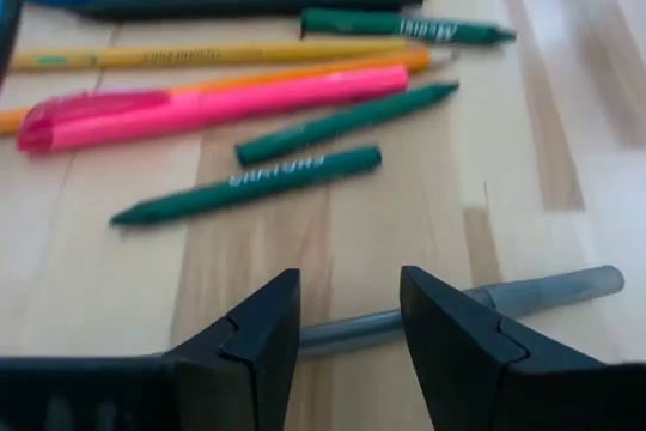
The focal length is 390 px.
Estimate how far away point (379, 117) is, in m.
0.130
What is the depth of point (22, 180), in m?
0.121
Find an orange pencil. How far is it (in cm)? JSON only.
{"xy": [290, 73], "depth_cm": 13.3}
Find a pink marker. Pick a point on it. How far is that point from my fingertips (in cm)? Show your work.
Where the fingertips would meet: pixel (353, 287), depth ≈ 11.0 cm
Pink marker: pixel (207, 102), depth ≈ 12.6 cm
Ahead = object depth − fingertip depth = 12.6 − 11.0 = 1.6 cm
Right of the fingertips ≈ -4.6 cm
Down from the fingertips ≈ -5.7 cm
Straight-line distance = √(ahead² + right² + down²) = √(1.6² + (-4.6)² + (-5.7)²) = 7.5 cm
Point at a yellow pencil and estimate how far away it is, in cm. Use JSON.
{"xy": [171, 54], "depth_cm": 13.9}
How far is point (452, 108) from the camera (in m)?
0.136
